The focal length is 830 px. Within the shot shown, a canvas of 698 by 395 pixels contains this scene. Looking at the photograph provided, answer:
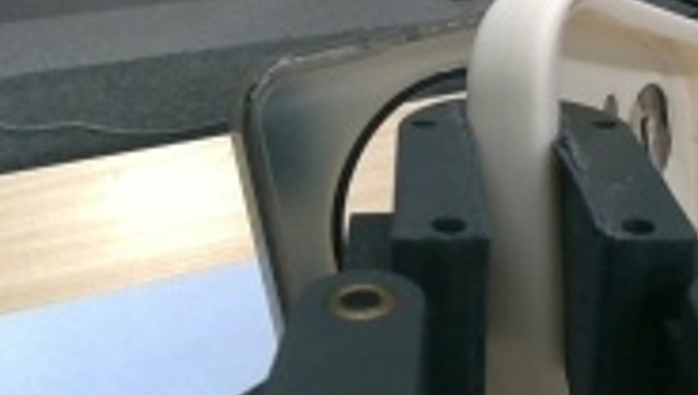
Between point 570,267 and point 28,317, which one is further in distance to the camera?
point 28,317

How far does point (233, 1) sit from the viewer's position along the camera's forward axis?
176.5cm

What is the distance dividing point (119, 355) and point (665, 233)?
0.222m

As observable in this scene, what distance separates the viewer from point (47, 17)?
170.1 centimetres

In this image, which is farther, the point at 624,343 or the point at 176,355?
the point at 176,355

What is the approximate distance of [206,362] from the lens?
0.264m

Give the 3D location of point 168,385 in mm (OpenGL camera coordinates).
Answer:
(-52, -55, -257)

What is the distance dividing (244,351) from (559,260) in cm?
18.5

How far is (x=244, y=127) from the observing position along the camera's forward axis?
0.128 metres

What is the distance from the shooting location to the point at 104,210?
1.137 ft

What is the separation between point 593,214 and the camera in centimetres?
7.9

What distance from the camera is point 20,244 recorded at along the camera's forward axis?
13.09 inches

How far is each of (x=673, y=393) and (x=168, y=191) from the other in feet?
0.984

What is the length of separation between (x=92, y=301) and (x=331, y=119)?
192 millimetres

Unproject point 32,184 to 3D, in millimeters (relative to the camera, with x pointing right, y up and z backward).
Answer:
(-130, 6, -359)

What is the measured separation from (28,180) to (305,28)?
4.474ft

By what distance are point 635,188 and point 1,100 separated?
1555mm

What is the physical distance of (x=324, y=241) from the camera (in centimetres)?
11.5

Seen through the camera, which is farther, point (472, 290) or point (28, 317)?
point (28, 317)

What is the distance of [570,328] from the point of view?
9.0 centimetres

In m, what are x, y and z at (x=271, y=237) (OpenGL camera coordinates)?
(-0.010, -0.005, -0.112)
